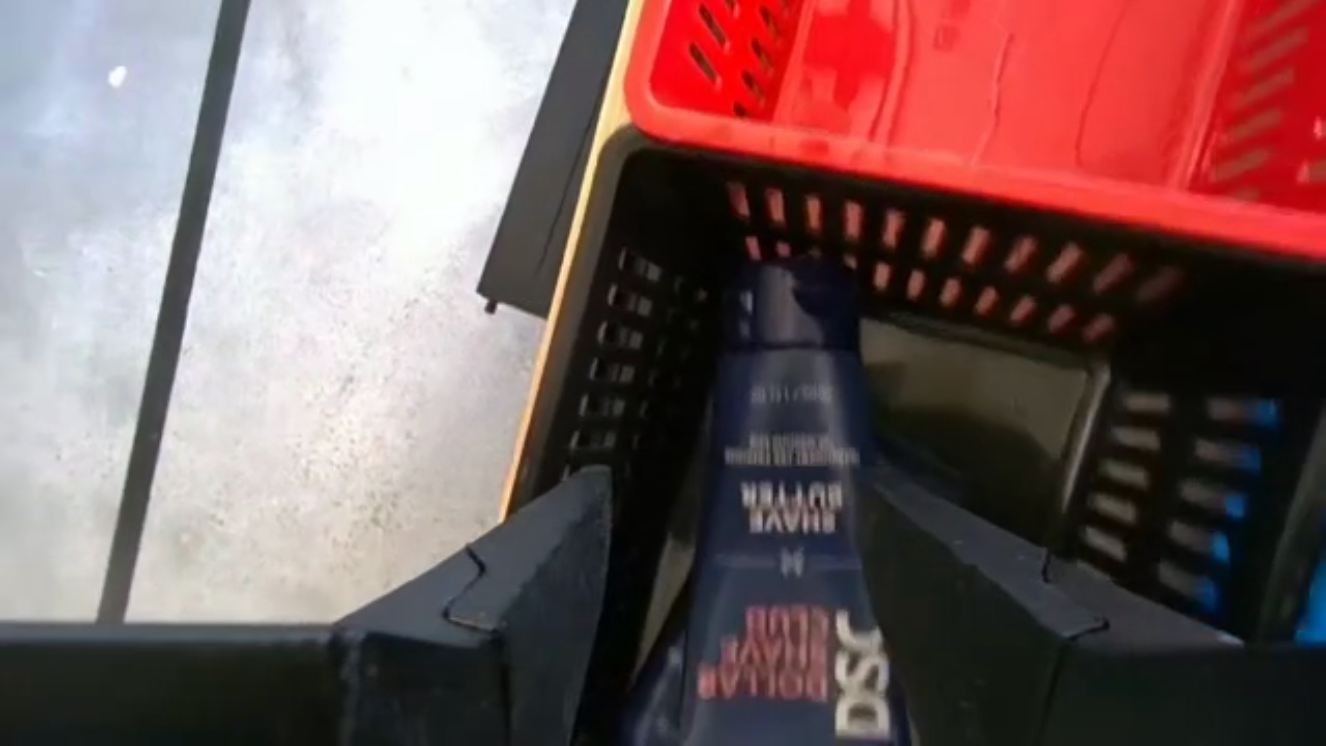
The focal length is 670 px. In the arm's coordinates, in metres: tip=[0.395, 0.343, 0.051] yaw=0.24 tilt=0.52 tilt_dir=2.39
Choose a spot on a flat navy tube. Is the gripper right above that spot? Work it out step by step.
Flat navy tube: pixel (788, 498)
Spot straight below the gripper: (745, 490)
Error right in the image ≈ 0.008 m
Error up in the image ≈ -0.001 m
Image right, in the arm's axes = (cos(yaw), sin(yaw)) = (cos(0.24), sin(0.24)) = (0.971, 0.238)
Image up, in the arm's axes = (-sin(yaw), cos(yaw)) = (-0.238, 0.971)
Move = error right × image right + error up × image up = 0.008 × (0.971, 0.238) + (-0.001) × (-0.238, 0.971) = (0.008, 0.001) m
Target = tip + move = (0.395, 0.343) + (0.008, 0.001) = (0.403, 0.344) m
Length of the move = √(0.008² + 0.001²) = 0.008 m
Lined up (within 0.02 m)? 0.008 < 0.02, so yes
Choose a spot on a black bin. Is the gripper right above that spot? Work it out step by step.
Black bin: pixel (624, 353)
Spot straight below the gripper: (745, 490)
Error right in the image ≈ -0.023 m
Error up in the image ≈ 0.025 m
Image right, in the arm's axes = (cos(yaw), sin(yaw)) = (cos(0.24), sin(0.24)) = (0.971, 0.238)
Image up, in the arm's axes = (-sin(yaw), cos(yaw)) = (-0.238, 0.971)
Move = error right × image right + error up × image up = -0.023 × (0.971, 0.238) + 0.025 × (-0.238, 0.971) = (-0.028, 0.019) m
Target = tip + move = (0.395, 0.343) + (-0.028, 0.019) = (0.367, 0.362) m
Length of the move = √((-0.028)² + 0.019²) = 0.034 m
Lined up (within 0.02 m)? 0.034 ≥ 0.02, so no
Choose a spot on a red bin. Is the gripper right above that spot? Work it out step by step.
Red bin: pixel (933, 85)
Spot straight below the gripper: (745, 490)
Error right in the image ≈ 0.037 m
Error up in the image ≈ 0.087 m
Image right, in the arm's axes = (cos(yaw), sin(yaw)) = (cos(0.24), sin(0.24)) = (0.971, 0.238)
Image up, in the arm's axes = (-sin(yaw), cos(yaw)) = (-0.238, 0.971)
Move = error right × image right + error up × image up = 0.037 × (0.971, 0.238) + 0.087 × (-0.238, 0.971) = (0.015, 0.093) m
Target = tip + move = (0.395, 0.343) + (0.015, 0.093) = (0.410, 0.436) m
Length of the move = √(0.015² + 0.093²) = 0.094 m
Lined up (within 0.02 m)? 0.094 ≥ 0.02, so no
